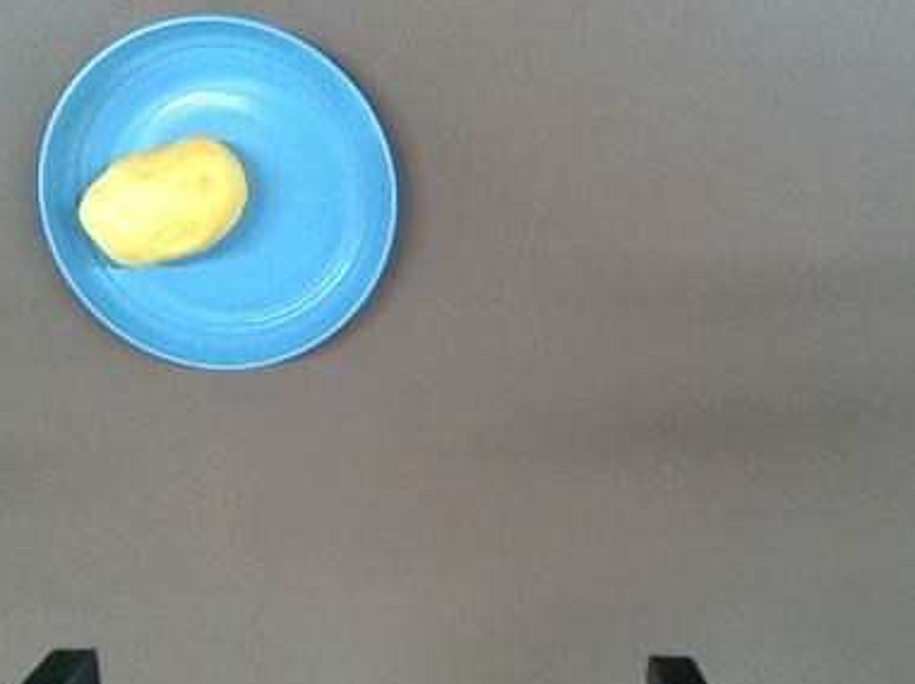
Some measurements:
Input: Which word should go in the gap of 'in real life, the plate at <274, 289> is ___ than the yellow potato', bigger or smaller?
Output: bigger
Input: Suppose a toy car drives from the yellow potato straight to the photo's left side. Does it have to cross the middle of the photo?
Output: no
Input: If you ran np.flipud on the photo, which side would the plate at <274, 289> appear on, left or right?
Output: left
